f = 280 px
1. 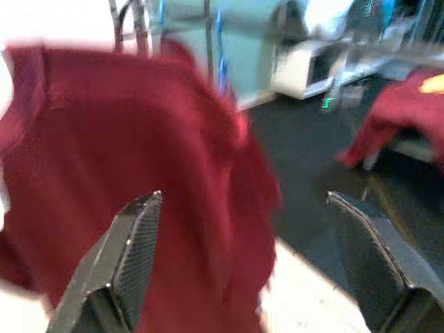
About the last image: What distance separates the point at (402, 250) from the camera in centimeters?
7.5 centimetres from the camera.
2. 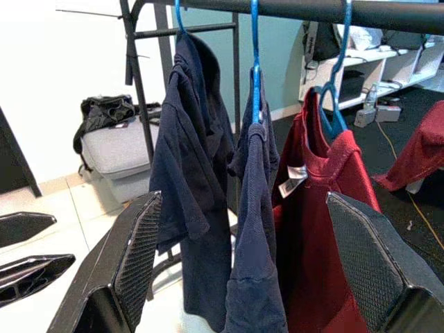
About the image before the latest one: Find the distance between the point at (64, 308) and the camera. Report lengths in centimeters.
I'd estimate 6.7 centimetres.
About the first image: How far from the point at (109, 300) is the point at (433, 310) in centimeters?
The distance is about 7.7 centimetres.
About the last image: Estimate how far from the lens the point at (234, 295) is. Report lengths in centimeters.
Looks like 26.2 centimetres.
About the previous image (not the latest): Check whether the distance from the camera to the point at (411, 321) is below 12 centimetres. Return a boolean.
True
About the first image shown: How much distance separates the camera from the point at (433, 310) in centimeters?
I'd estimate 6.6 centimetres.
